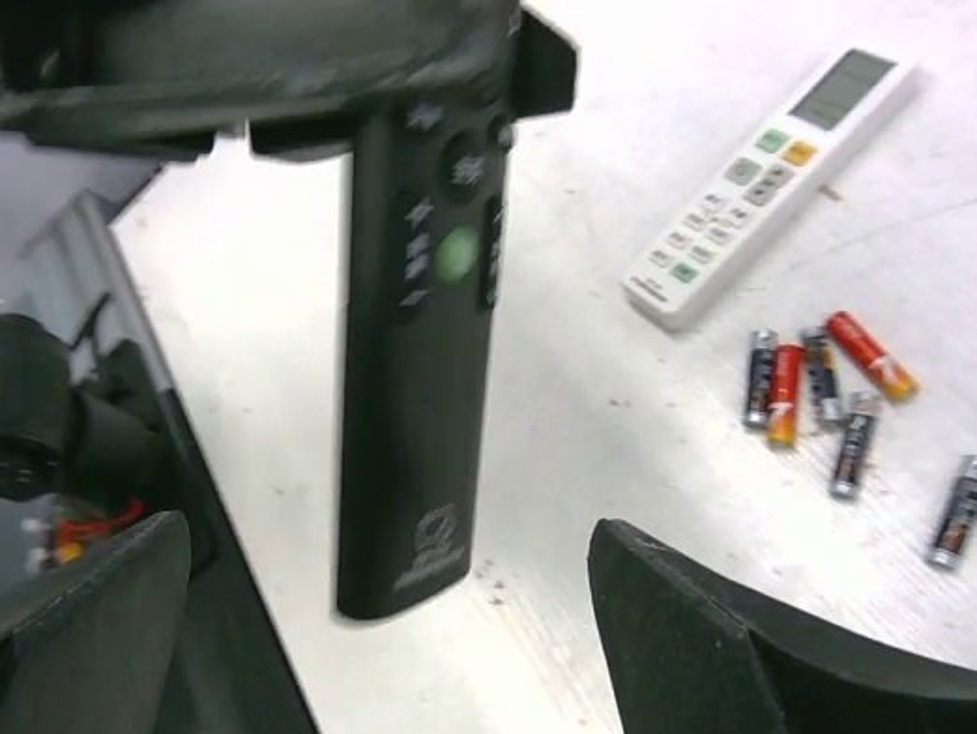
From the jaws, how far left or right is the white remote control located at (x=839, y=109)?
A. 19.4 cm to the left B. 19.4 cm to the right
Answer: B.
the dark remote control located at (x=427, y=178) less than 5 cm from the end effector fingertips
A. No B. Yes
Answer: A.
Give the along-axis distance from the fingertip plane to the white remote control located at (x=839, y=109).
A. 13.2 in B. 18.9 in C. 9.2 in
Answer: C.
